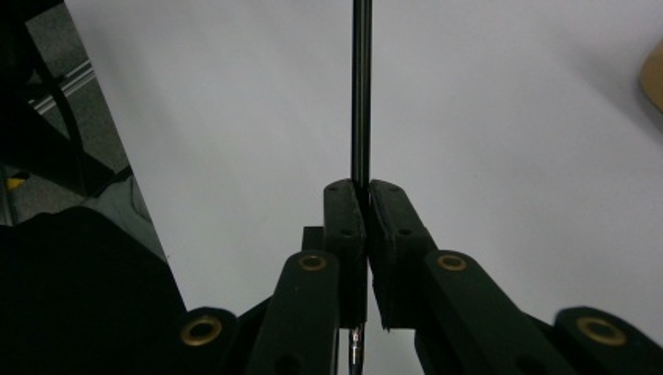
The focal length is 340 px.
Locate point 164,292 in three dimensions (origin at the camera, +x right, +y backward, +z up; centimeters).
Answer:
(-14.5, -29.7, -9.2)

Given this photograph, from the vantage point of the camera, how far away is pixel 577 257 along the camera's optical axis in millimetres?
176

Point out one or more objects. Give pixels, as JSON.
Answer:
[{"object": "stick", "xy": [360, 94]}]

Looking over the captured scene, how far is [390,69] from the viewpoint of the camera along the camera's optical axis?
0.759ft

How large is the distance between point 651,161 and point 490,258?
0.100 m

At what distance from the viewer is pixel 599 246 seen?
0.576 feet

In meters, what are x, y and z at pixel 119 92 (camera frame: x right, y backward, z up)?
(-0.173, -0.278, 0.079)

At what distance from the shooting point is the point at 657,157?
0.595 feet

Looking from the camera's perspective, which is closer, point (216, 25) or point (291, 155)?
point (291, 155)

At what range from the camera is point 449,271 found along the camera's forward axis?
0.070m

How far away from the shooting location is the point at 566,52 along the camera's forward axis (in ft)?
0.682

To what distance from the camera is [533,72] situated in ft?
0.684

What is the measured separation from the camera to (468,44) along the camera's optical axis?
22.4 cm

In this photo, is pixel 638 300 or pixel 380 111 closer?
pixel 638 300

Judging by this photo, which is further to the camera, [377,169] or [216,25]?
[216,25]

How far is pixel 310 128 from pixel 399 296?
0.555ft

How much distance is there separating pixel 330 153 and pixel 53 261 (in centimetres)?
24.4

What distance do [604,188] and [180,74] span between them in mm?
297
